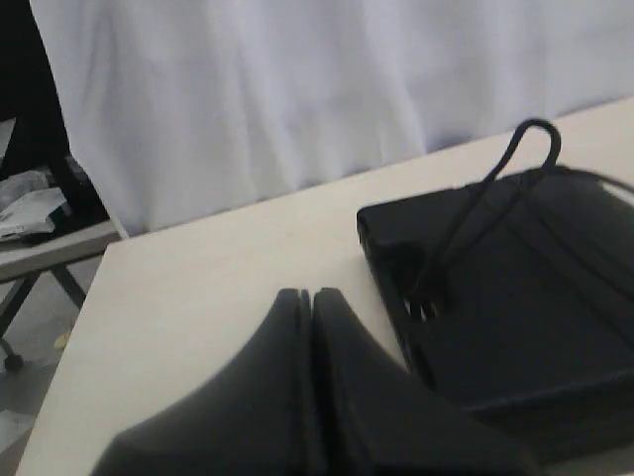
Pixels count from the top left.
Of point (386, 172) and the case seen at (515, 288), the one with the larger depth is point (386, 172).
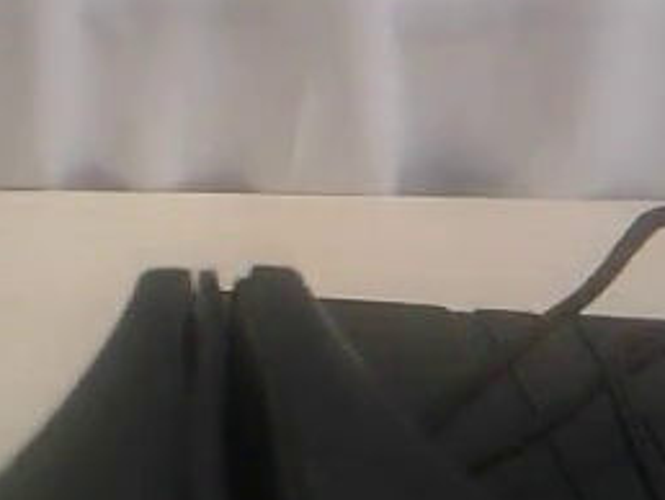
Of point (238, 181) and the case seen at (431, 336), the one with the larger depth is point (238, 181).
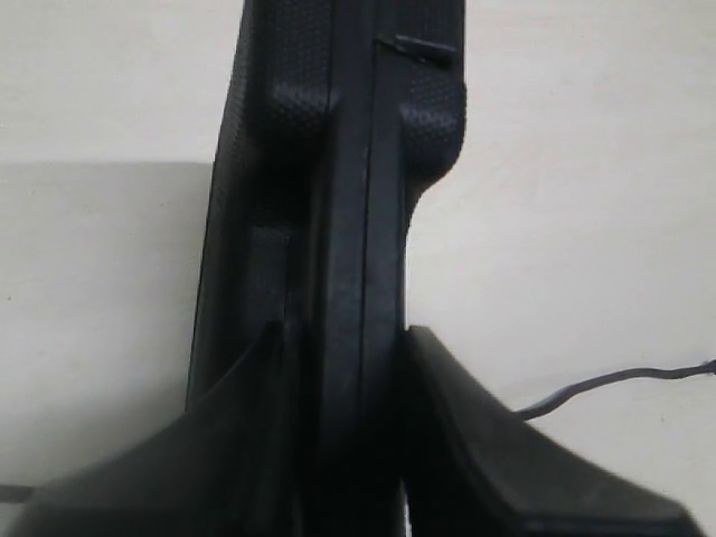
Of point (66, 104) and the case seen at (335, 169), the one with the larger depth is point (66, 104).
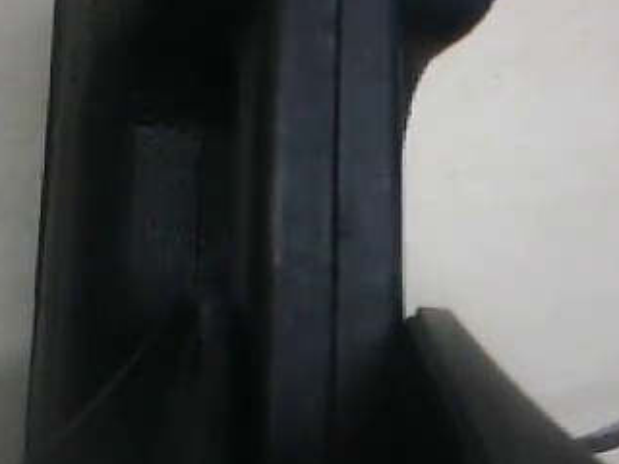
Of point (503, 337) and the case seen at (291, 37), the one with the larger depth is point (503, 337).
